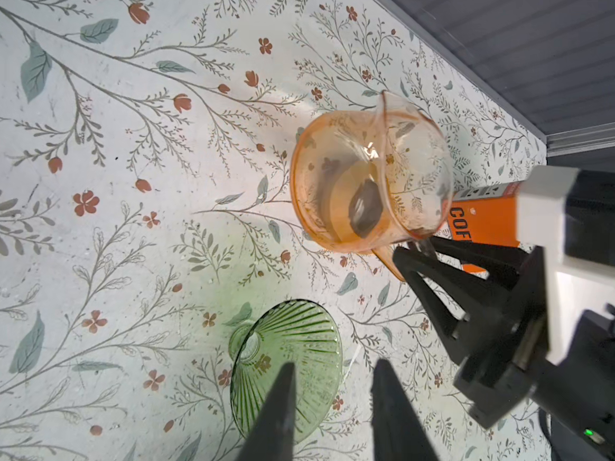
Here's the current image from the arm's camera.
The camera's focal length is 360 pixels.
Operator: aim check on the orange pitcher, tolerance 0.4 inches
Robot: No
Operator: How much more forward travel do the fingers need to be level with the orange pitcher in inches? No need to be exact. Spell it out.
Robot: Five inches
